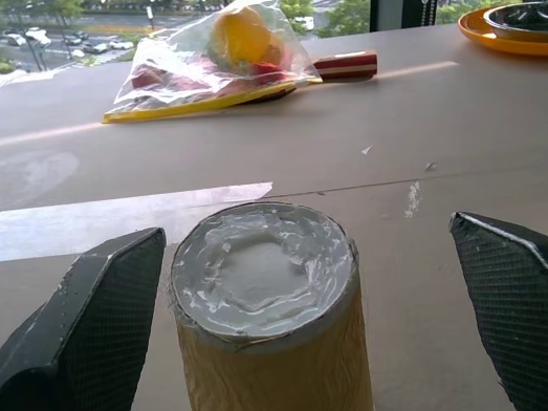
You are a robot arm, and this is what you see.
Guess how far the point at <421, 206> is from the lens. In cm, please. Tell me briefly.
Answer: Around 27.5 cm.
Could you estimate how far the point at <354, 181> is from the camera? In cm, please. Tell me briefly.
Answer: 30.9 cm or so.
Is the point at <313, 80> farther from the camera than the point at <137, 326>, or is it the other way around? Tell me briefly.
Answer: I'd go with the point at <313, 80>.
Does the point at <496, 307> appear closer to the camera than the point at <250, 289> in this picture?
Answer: yes
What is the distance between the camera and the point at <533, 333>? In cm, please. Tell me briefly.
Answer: It's 7.1 cm away.
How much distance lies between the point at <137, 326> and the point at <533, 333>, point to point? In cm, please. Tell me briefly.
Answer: Straight line: 7.2 cm.
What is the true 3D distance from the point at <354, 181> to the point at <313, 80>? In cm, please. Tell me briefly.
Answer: Somewhere around 18.6 cm.
